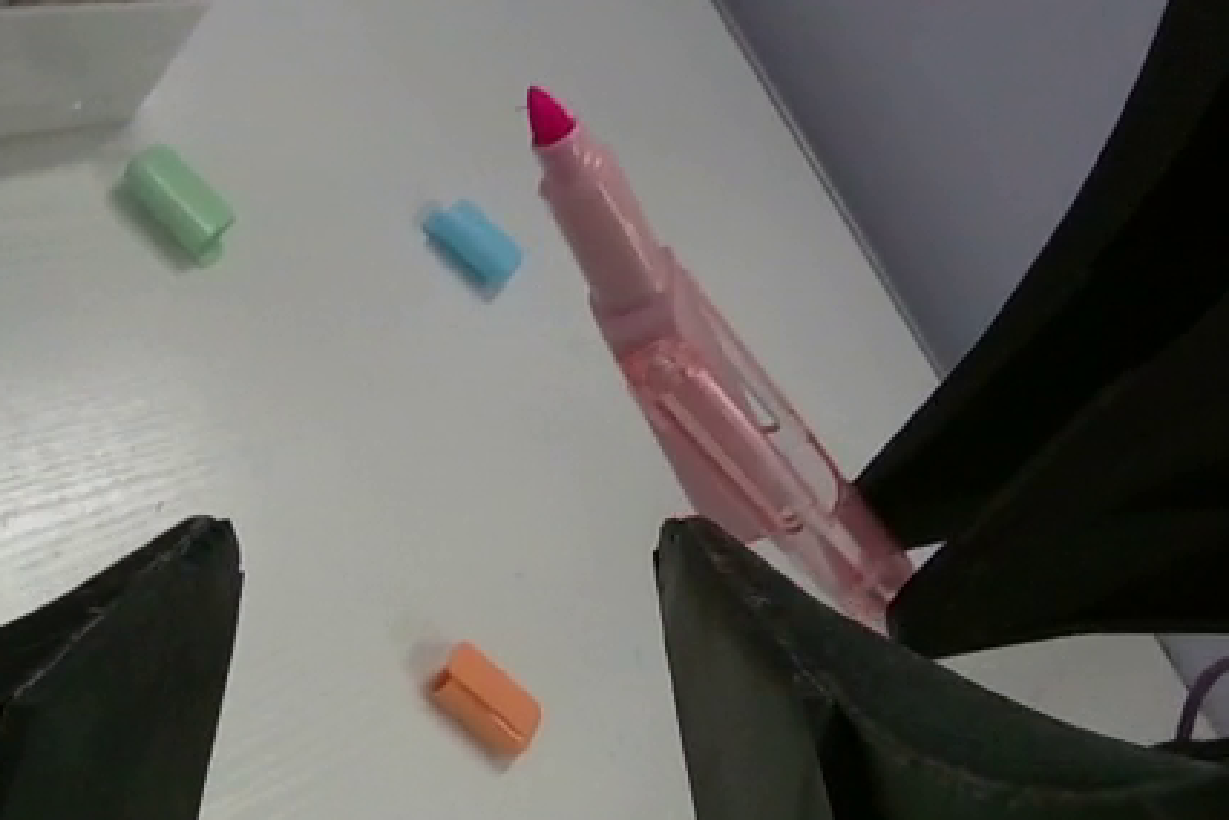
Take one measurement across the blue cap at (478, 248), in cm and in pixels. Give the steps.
Real size ≈ 4.4 cm
Opposite edges: (437, 210), (511, 278)
Size in the image = sqrt((511 - 437)^2 + (278 - 210)^2) = 100 px
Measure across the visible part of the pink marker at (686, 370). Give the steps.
Real size ≈ 1.7 cm
Opposite edges: (639, 405), (734, 336)
Size in the image = sqrt((734 - 639)^2 + (405 - 336)^2) = 117 px
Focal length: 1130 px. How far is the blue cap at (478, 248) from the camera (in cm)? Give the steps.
Distance = focal length * real size / size in the image = 1130 * 4.4 / 100 = 49.7 cm
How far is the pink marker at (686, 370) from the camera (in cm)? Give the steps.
Distance = focal length * real size / size in the image = 1130 * 1.7 / 117 = 16.4 cm
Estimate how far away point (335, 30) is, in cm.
52.9
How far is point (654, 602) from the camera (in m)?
0.49
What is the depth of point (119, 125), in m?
0.43
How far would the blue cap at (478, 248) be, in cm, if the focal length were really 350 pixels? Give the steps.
Distance = focal length * real size / size in the image = 350 * 4.4 / 100 = 15.4 cm
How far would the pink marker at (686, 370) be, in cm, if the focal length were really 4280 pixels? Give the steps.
Distance = focal length * real size / size in the image = 4280 * 1.7 / 117 = 62.2 cm
